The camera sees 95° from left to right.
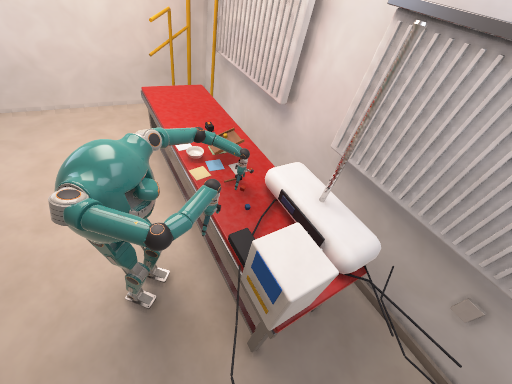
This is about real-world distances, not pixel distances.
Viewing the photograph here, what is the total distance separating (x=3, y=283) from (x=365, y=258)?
2392 millimetres

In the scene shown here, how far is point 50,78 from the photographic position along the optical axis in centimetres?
289.8

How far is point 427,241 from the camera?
5.085 feet

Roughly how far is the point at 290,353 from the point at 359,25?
228.9 centimetres

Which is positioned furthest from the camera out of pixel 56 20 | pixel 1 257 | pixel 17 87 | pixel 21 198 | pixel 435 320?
pixel 17 87

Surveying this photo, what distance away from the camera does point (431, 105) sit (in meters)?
1.225

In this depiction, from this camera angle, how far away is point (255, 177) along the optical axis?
71.06 inches

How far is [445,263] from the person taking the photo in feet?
4.891

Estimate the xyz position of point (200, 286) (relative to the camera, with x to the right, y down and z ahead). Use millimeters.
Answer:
(-440, 748, 1867)

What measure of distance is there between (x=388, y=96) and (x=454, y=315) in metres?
1.458

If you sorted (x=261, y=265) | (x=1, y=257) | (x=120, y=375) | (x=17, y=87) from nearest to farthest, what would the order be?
(x=261, y=265)
(x=120, y=375)
(x=1, y=257)
(x=17, y=87)

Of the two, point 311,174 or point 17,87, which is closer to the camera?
point 311,174

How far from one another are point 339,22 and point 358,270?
66.83 inches

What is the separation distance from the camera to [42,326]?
1.511m

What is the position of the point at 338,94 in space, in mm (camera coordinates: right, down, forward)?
(643, -760, 1837)

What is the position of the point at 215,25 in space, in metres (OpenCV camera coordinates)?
(-0.481, -1.979, 2.802)

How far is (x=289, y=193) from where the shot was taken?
59.66 inches

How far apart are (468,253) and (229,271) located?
1.580m

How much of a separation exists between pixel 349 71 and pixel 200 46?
2684 mm

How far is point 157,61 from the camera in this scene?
3.363 m

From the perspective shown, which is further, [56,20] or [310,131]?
[56,20]

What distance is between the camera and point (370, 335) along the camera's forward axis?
184.1 centimetres

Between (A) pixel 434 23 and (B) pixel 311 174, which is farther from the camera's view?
(B) pixel 311 174
